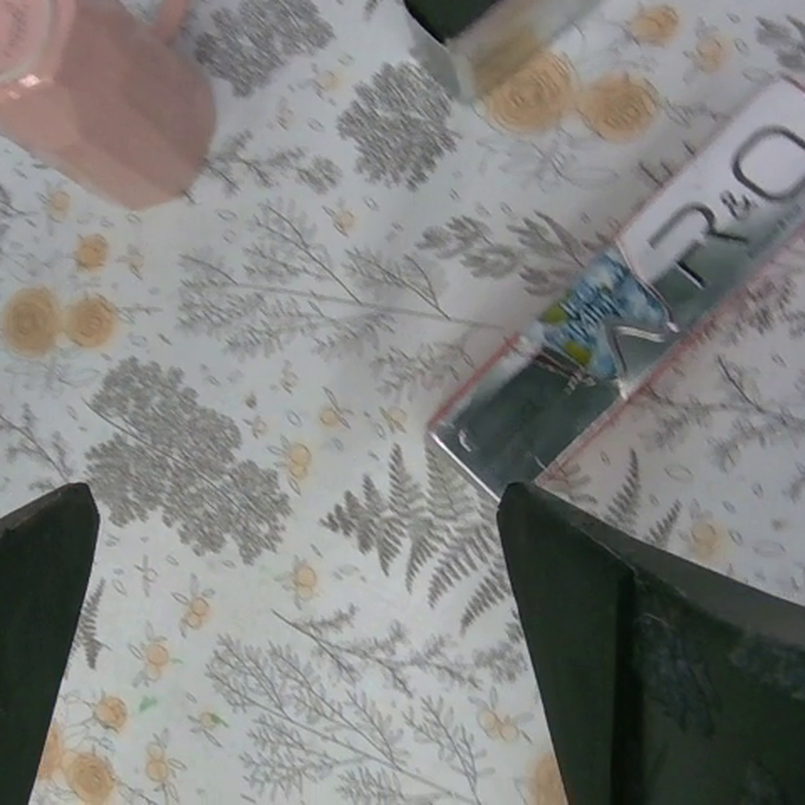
To fix the centring error on the pale pink faceted ceramic mug, should the camera be rotated left or right? Format: JSON -> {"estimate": "left"}
Would turning the camera to the left make the pale pink faceted ceramic mug drift toward the edge of the frame? Format: JSON -> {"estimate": "no"}
